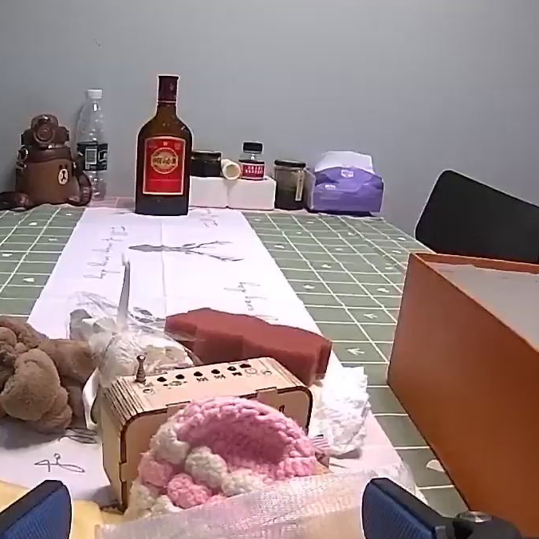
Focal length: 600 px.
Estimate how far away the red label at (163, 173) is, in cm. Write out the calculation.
Real size ≈ 10.7 cm
Edges: (163, 135), (163, 194)
Size in the image = 194 − 135 = 59 px
Depth = focal length × real size ÷ size in the image = 600 × 10.7 ÷ 59 = 108.8 cm
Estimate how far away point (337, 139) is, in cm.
120.5
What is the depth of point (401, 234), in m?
1.054
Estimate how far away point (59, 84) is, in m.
1.094
